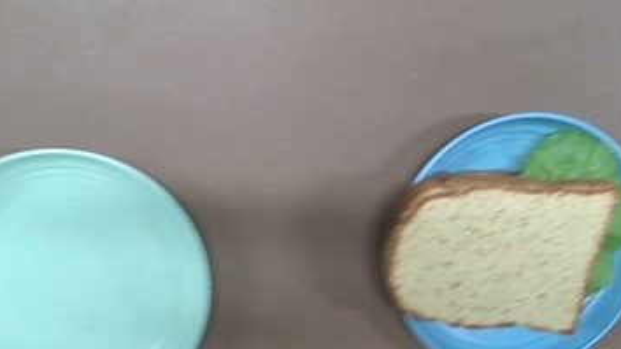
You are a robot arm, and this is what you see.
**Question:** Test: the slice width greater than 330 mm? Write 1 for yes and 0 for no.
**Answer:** 0

